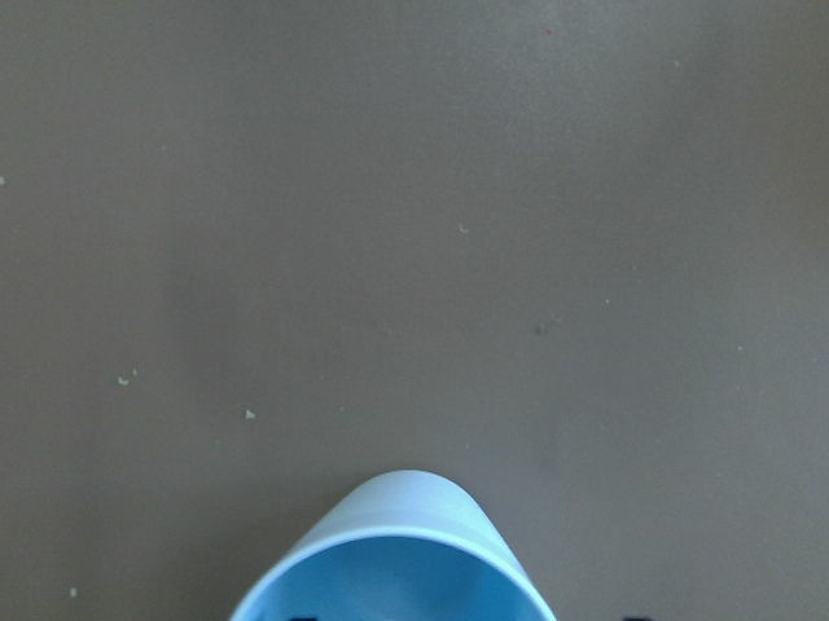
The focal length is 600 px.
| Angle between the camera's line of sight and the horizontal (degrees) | 88 deg |
